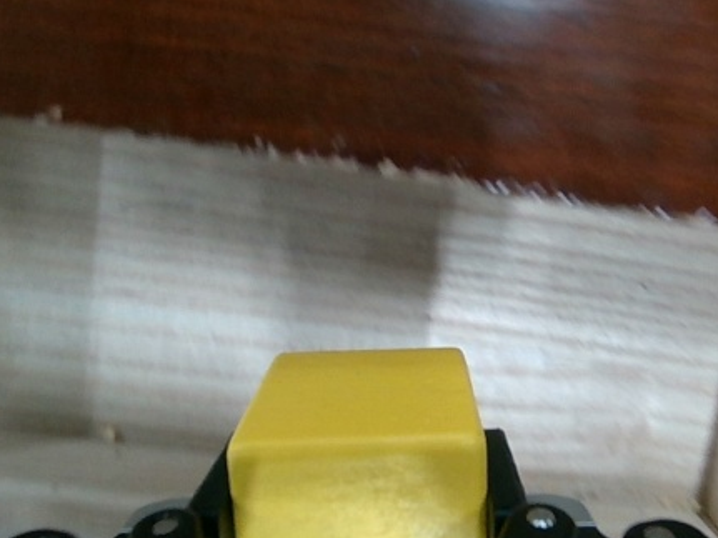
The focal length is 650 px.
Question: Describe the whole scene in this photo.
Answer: A glossy yellow object with a flat top sits at the bottom centre, with black gripper parts and screws around its base. Behind it is a pale, wood-like surface with faint streaks and shadows. A dark reddish-brown, wood-grained surface with a ragged lower edge runs across the top.

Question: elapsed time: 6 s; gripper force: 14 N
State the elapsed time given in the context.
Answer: The elapsed time is 6 s.

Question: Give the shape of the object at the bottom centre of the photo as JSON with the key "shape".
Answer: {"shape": "boxy, with a flat top and rounded edges"}

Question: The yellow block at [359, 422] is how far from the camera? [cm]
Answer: approx. 14.4 cm

